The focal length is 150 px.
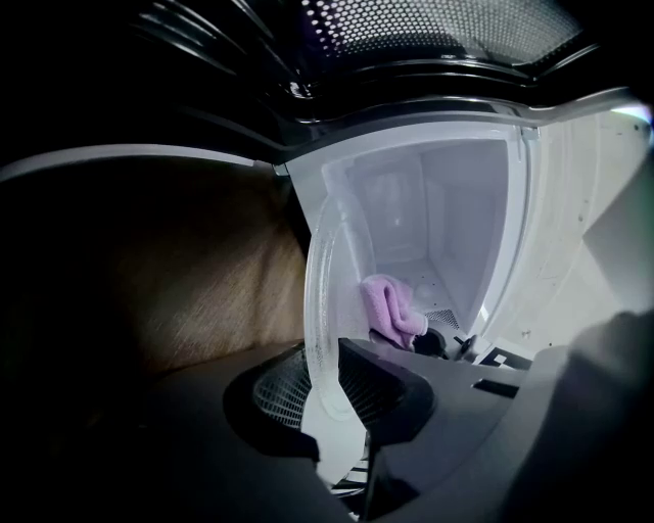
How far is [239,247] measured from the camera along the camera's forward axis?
0.298 ft

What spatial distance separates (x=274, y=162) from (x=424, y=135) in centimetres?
11.9

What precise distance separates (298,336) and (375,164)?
14.65 inches

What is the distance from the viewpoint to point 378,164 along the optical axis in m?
0.311

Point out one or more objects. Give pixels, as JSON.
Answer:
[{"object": "glass plate", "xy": [324, 296]}]

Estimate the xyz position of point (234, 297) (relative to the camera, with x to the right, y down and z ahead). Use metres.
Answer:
(-0.054, 0.020, 0.083)

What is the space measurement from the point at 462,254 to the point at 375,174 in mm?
259

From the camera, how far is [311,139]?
0.082 metres

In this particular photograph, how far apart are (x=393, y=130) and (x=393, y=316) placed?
0.184 meters

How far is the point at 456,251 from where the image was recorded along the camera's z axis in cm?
25.7

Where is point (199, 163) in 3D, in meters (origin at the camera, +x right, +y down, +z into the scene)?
(-0.070, -0.056, 0.062)

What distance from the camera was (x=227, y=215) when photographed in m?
0.083

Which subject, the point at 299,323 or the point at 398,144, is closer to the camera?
the point at 398,144

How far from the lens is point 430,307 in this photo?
0.269m

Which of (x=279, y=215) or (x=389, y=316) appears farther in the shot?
(x=389, y=316)

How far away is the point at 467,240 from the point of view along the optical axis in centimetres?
21.8

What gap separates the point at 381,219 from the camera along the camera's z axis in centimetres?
38.6

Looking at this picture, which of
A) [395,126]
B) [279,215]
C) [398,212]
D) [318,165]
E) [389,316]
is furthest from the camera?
[398,212]
